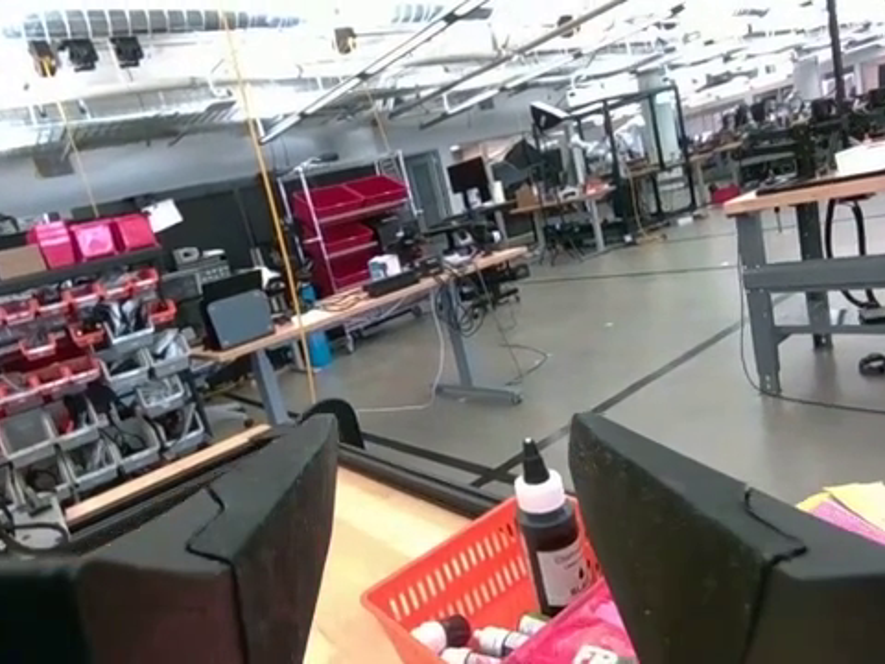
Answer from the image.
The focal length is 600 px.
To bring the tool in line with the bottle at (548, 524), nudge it right.
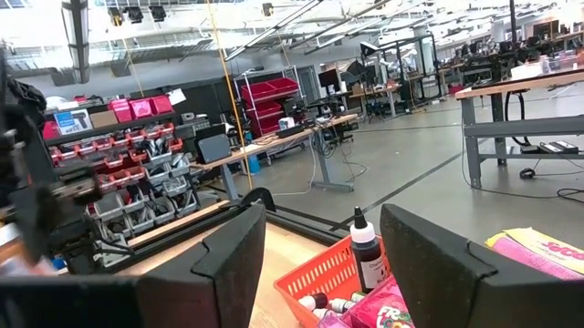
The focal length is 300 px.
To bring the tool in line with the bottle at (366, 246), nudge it right.
